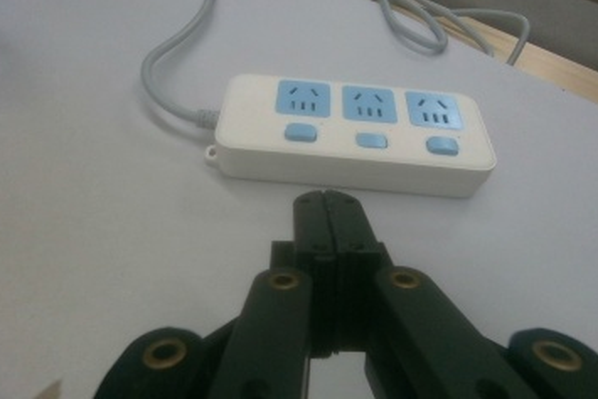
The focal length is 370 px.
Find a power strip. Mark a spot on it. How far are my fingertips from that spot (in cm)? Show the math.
Where the fingertips would meet: at (319, 218), depth ≈ 11.2 cm
Power strip: at (352, 133), depth ≈ 21.8 cm
Ahead = object depth − fingertip depth = 21.8 − 11.2 = 10.6 cm
Right of the fingertips ≈ 2.8 cm
Down from the fingertips ≈ -4.4 cm
Total distance = √(ahead² + right² + down²) = √(10.6² + 2.8² + (-4.4)²) = 11.8 cm
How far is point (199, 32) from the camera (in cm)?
32.5
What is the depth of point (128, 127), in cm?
25.1
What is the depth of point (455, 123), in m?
0.229
